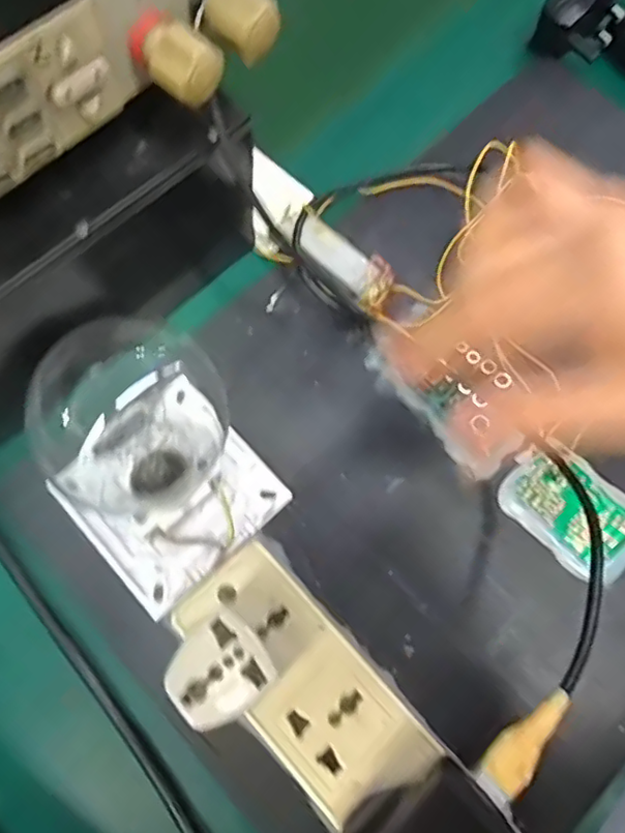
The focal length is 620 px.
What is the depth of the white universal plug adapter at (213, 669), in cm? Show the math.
Endpoints: (175, 709), (261, 640)
Real span ≈ 4.3 cm
Span in pixels = √((261 - 175)² + (709 - 640)²) = 110 px
Distance from the camera = focal length · real span / span in pixels = 620 · 4.3 / 110 = 24.2 cm
